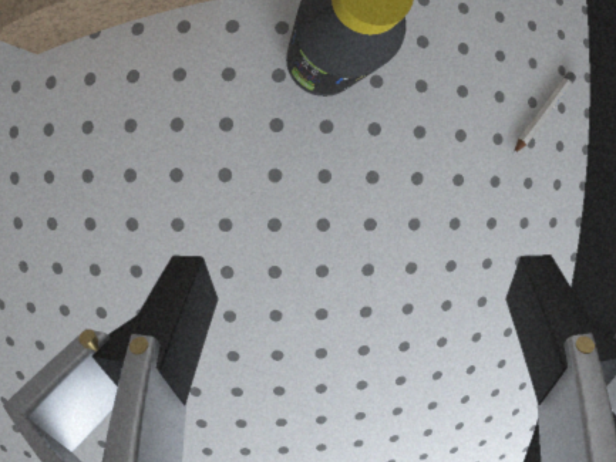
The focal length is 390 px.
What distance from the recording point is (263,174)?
26.6 centimetres

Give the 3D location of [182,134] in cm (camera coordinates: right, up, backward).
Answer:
(-8.6, 6.4, -25.5)

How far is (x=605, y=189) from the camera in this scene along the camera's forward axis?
0.52 metres

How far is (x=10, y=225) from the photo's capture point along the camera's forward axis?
9.91 inches

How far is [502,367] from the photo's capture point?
32.8 centimetres

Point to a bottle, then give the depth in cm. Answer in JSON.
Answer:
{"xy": [349, 24], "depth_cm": 13.7}

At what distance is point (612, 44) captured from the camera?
0.46 meters

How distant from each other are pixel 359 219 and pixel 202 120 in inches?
5.13

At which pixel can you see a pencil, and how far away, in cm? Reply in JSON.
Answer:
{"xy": [545, 111], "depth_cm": 26.9}

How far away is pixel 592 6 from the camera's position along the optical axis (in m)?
0.49

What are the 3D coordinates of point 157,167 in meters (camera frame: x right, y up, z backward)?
(-0.105, 0.043, -0.257)

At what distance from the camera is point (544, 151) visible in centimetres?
28.6

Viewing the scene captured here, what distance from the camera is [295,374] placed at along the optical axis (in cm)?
30.2
